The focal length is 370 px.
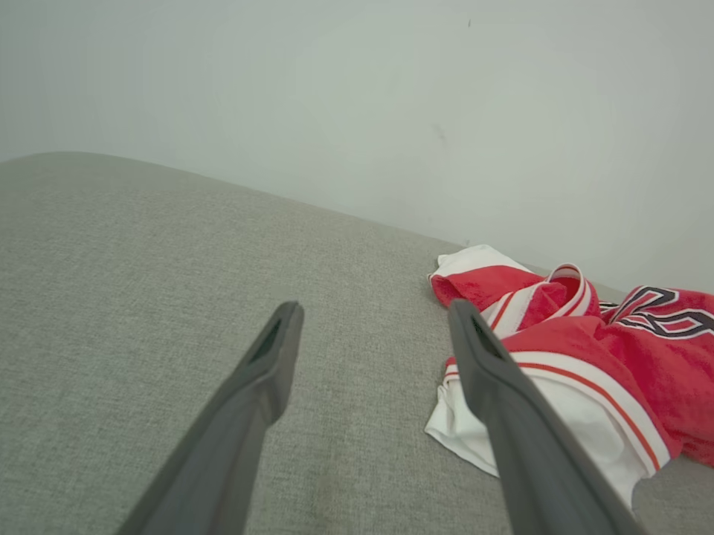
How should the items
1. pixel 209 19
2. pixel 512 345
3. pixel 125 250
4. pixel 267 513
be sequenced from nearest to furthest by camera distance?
pixel 267 513
pixel 512 345
pixel 125 250
pixel 209 19

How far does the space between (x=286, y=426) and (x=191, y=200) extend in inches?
9.48

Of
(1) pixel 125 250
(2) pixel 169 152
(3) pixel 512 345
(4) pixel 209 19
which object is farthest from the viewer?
(2) pixel 169 152

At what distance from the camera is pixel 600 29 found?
52.1 centimetres

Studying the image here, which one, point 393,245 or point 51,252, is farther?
point 393,245

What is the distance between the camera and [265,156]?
62.8 centimetres

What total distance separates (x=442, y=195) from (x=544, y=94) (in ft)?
0.751

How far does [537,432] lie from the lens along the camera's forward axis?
0.063 m

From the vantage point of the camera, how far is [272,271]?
0.268 metres

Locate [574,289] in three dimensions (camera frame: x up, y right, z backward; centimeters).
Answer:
(-1.5, 15.1, -25.1)

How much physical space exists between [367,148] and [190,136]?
0.298 m

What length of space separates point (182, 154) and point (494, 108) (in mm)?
530

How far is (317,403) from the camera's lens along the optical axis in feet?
0.624

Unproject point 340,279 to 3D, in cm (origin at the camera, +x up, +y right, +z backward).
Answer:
(-0.9, -1.3, -28.2)

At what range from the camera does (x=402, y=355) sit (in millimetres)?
231

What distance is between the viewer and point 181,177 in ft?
1.257

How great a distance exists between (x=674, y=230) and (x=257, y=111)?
828 mm

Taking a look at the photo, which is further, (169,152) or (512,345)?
(169,152)

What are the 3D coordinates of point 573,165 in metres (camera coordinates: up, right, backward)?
(0.182, 0.385, -0.635)

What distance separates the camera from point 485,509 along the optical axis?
17.0 centimetres

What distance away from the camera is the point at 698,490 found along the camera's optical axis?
0.212m

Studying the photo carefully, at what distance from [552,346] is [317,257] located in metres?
0.181
